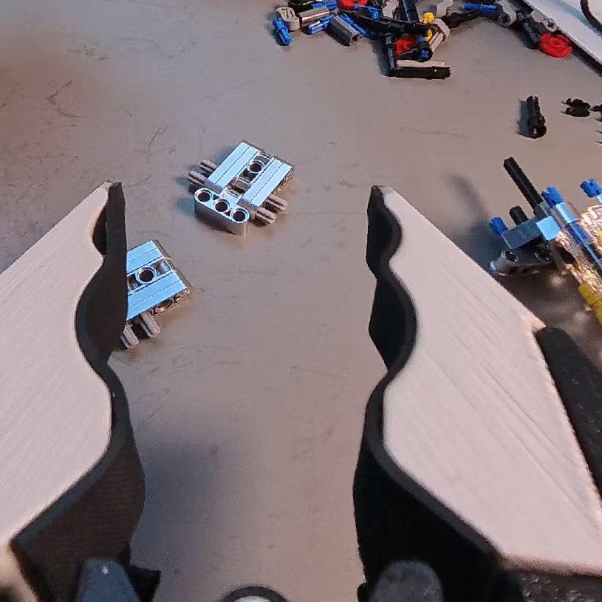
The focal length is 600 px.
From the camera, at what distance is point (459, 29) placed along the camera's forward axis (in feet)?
1.006

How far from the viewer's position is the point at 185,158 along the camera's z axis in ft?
0.787

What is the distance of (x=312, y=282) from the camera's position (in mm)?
218

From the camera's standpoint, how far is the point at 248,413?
19.1 centimetres

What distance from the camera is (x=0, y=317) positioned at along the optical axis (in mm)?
90

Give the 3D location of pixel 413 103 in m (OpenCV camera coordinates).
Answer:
(0.050, -0.092, 0.273)

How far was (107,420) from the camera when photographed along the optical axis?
76 mm

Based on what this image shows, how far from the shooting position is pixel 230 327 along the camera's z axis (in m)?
0.204

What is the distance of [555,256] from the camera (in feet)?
0.738

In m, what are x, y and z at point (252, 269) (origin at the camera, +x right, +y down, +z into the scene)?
(-0.019, -0.013, 0.217)

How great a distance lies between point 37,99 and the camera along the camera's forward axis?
0.245 meters
